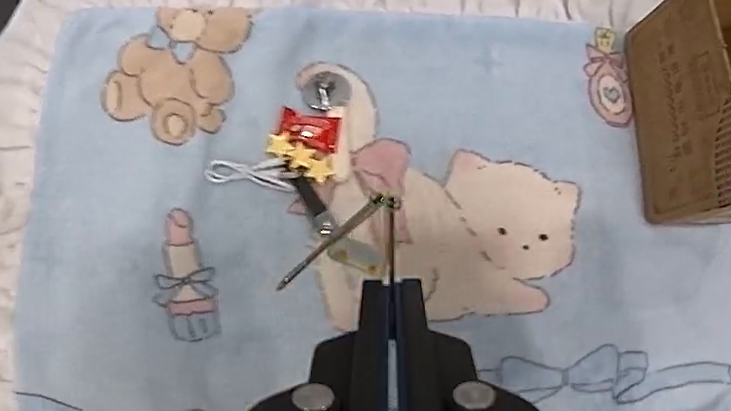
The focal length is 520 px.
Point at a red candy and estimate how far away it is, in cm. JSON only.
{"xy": [319, 133], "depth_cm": 39.7}
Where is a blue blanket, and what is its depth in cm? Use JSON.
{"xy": [151, 311], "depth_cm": 34.0}
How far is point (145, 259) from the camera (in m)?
0.351
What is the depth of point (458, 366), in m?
0.093
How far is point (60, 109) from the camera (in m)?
0.368
